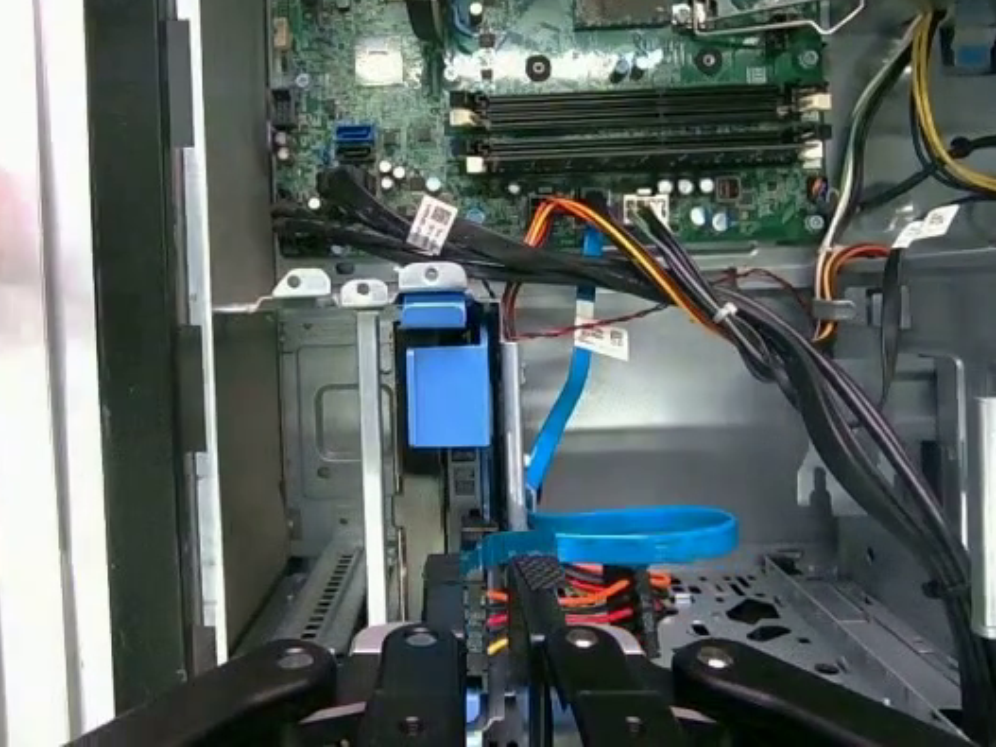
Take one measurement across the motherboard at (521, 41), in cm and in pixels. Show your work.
Physical size ~ 24.3 cm
Endpoints: (271, 41), (821, 41)
Size in the image = 821 - 271 = 550 px
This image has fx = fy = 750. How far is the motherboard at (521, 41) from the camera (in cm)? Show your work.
Distance from the camera = focal length * physical size / size in the image = 750 * 24.3 / 550 = 33.1 cm
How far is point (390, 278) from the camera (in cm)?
34.0
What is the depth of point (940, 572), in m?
0.215
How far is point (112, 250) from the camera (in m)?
0.181
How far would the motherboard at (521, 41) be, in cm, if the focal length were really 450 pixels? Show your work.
Distance from the camera = focal length * physical size / size in the image = 450 * 24.3 / 550 = 19.9 cm
